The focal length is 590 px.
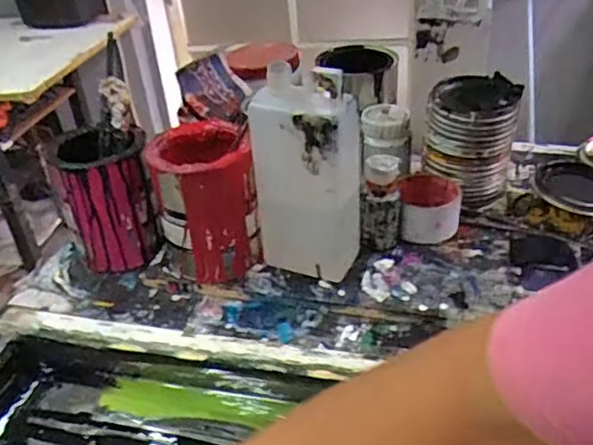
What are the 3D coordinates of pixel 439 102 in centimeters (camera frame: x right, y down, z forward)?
(16.6, -13.9, 67.7)

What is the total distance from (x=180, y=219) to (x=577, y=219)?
450 mm

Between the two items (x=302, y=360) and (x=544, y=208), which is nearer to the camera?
(x=302, y=360)

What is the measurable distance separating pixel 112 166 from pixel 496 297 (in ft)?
1.39

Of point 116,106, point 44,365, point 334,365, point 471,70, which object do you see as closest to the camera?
point 334,365

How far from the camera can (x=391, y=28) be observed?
6.407 feet

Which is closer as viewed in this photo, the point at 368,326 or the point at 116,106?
the point at 368,326

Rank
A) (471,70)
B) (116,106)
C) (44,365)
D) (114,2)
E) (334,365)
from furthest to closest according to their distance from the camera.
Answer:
1. (114,2)
2. (471,70)
3. (116,106)
4. (44,365)
5. (334,365)

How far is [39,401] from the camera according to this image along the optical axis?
1.778ft

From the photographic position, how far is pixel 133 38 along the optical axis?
202.1 centimetres

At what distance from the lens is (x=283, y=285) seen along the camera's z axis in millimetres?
635

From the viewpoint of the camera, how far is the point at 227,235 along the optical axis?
0.62 meters

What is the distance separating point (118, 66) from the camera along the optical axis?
201.4 cm

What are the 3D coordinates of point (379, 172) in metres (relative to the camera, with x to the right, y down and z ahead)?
(0.087, -0.052, 0.618)

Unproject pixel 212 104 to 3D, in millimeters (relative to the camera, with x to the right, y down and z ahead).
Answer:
(-101, -140, 705)

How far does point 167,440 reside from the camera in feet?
1.64

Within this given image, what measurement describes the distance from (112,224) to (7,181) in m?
1.08

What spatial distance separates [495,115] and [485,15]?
0.16m

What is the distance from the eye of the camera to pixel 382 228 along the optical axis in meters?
0.65

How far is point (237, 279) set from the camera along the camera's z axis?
0.65 m

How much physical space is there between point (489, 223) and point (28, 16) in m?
1.73

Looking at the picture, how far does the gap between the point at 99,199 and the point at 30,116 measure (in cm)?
116.8

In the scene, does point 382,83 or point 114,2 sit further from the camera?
point 114,2
